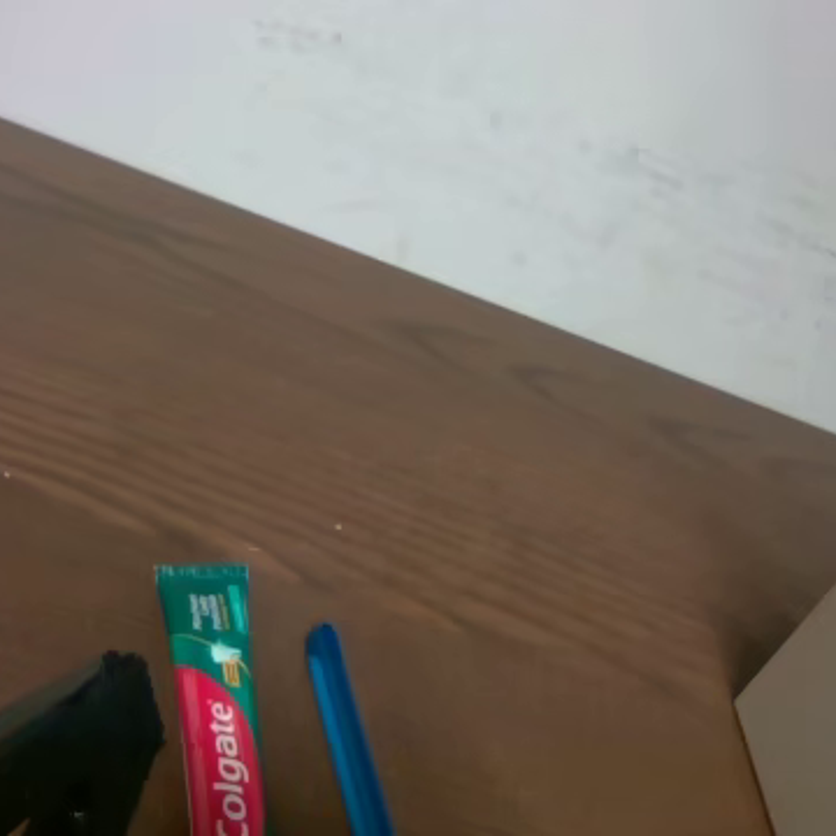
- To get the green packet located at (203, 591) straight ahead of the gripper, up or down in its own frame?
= down
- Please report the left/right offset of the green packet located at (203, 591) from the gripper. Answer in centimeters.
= 10.8 to the left
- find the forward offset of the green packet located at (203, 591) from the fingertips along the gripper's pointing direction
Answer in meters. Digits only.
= 0.147
